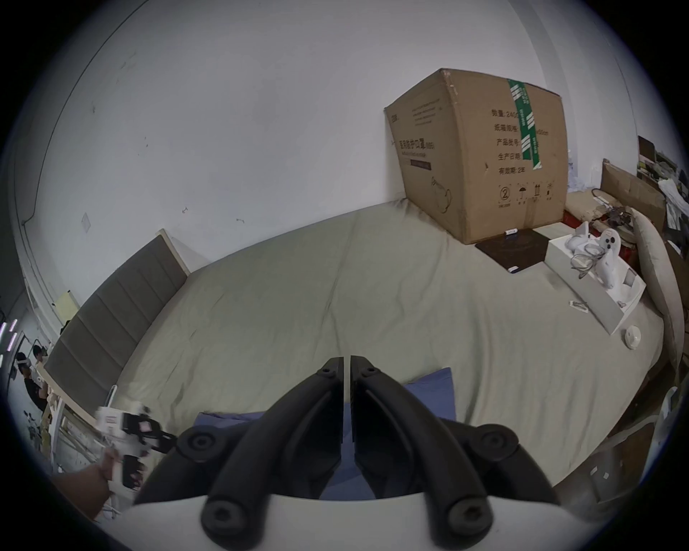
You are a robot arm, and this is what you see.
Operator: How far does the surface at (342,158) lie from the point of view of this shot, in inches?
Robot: The camera is 36.2 in from the surface at (342,158).
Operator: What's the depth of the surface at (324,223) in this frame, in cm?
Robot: It's 102.0 cm away.
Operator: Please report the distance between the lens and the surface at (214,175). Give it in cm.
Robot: Maybe 88.5 cm.
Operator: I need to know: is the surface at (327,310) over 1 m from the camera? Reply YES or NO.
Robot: NO.
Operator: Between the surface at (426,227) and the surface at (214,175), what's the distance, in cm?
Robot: My estimate is 110.4 cm.
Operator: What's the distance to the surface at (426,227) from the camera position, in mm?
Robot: Depth: 680 mm.
